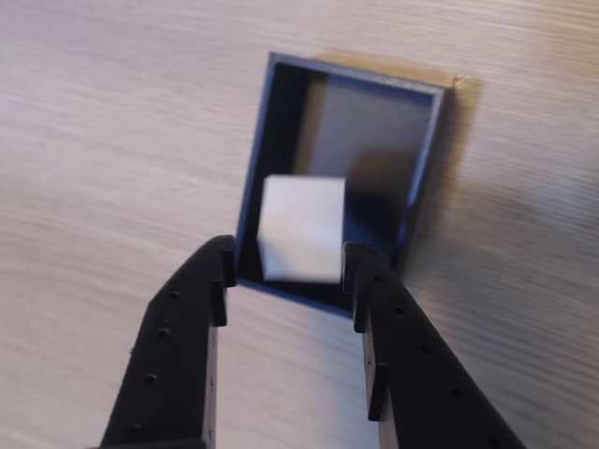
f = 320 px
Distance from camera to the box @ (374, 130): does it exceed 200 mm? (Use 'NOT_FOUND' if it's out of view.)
no
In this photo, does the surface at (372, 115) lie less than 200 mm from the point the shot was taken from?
yes
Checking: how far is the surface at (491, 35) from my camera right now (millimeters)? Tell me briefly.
Its depth is about 129 mm.
